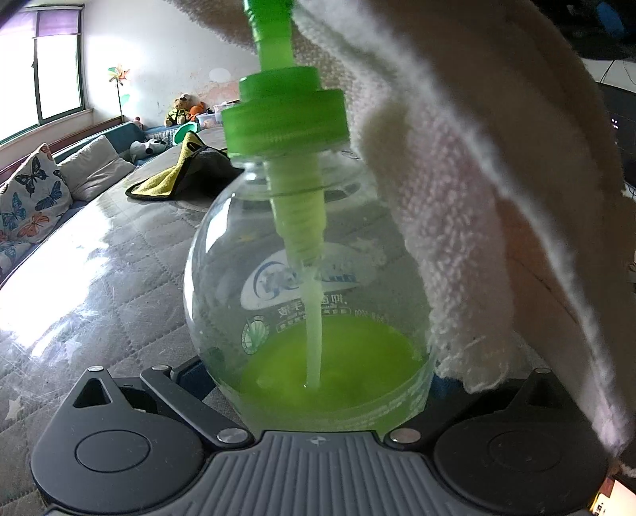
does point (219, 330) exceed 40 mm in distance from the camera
yes
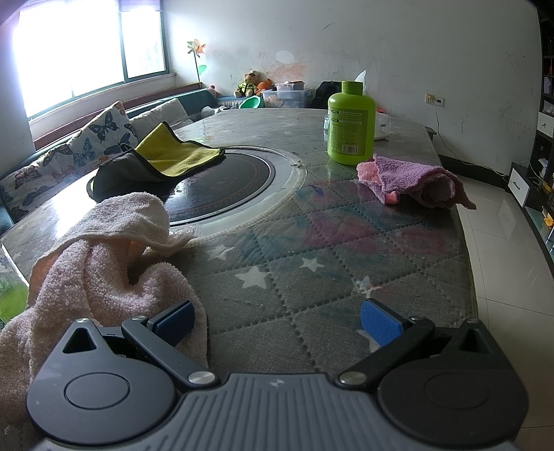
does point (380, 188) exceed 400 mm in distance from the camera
no
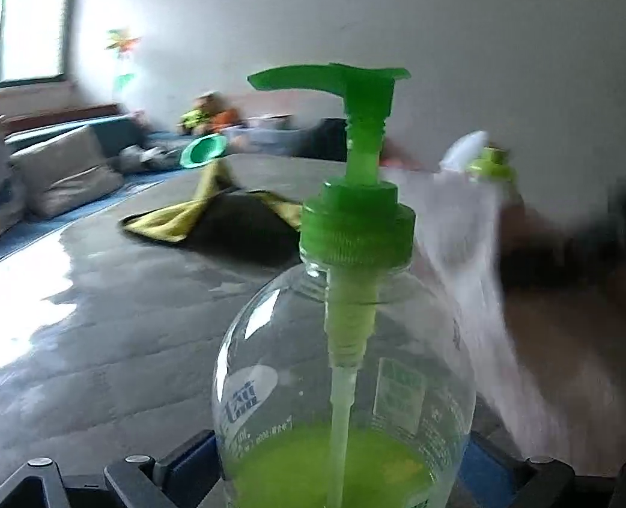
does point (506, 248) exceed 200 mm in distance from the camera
no
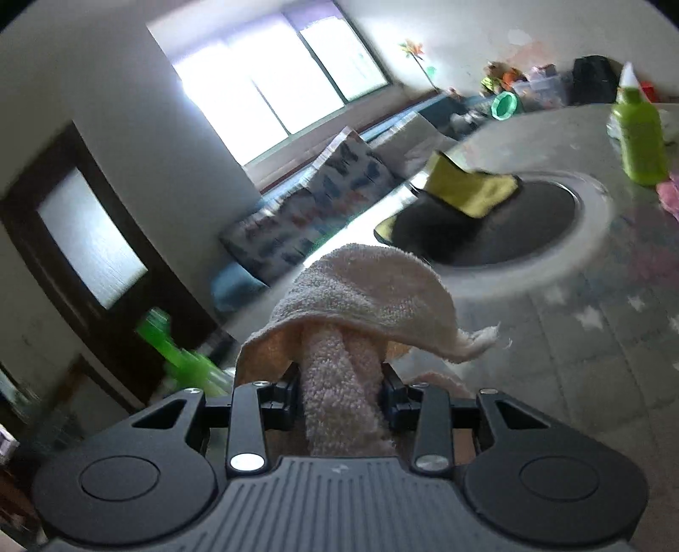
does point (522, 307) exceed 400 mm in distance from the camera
no
